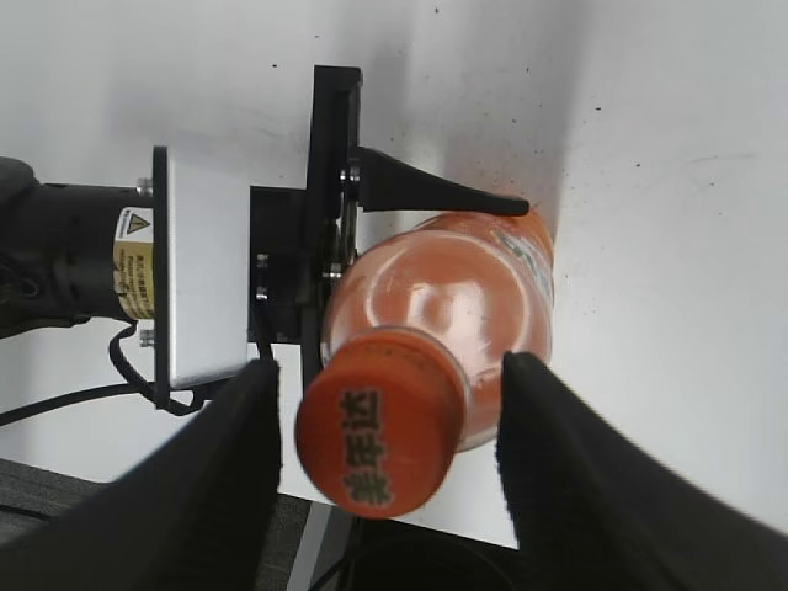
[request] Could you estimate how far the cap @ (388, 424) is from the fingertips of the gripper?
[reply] 1.9 cm
